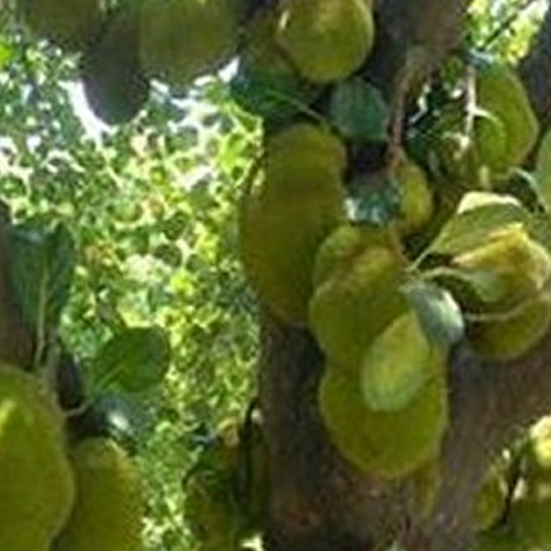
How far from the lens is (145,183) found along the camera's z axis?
3.66 meters

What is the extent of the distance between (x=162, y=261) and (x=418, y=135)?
1662 mm

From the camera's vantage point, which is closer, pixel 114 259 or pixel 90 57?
pixel 90 57

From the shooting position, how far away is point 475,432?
1.93m

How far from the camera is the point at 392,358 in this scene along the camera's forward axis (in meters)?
1.31

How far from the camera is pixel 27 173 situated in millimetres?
3475

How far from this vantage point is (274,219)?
180 cm

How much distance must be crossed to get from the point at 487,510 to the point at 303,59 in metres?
0.66

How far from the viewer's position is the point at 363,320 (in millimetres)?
1584

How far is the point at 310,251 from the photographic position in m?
1.77

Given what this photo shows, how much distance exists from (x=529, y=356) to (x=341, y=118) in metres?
0.31

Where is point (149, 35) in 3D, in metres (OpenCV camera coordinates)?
(-0.13, -0.26, 2.01)

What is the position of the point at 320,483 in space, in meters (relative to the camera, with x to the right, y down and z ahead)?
(0.04, 0.20, 1.84)

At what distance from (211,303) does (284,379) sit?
161 cm

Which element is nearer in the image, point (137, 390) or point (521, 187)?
point (137, 390)

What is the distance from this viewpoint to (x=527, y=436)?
230 centimetres

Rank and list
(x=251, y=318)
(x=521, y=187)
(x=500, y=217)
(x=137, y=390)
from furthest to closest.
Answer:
(x=251, y=318)
(x=521, y=187)
(x=137, y=390)
(x=500, y=217)

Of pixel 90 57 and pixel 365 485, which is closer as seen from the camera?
pixel 365 485

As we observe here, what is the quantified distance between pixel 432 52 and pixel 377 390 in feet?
2.17

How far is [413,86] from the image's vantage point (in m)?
1.91

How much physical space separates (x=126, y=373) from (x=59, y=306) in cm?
9

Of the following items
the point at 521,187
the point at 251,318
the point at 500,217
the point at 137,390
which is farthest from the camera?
the point at 251,318

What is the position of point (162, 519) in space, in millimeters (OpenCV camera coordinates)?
(-212, 456, 3577)
